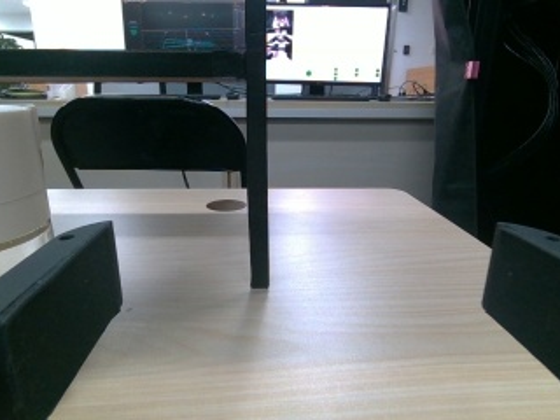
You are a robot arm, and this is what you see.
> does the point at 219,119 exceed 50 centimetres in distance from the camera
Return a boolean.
true
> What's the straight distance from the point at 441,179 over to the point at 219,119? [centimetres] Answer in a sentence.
The distance of the point at 441,179 from the point at 219,119 is about 84.9 centimetres.
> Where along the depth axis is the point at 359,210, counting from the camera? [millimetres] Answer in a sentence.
The depth of the point at 359,210 is 498 millimetres.
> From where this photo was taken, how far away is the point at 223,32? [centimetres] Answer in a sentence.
The point at 223,32 lies at roughly 175.0 centimetres from the camera.
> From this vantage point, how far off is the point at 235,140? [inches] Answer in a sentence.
The estimated depth of the point at 235,140 from the camera is 32.9 inches.
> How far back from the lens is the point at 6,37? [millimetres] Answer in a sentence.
The depth of the point at 6,37 is 3665 millimetres.
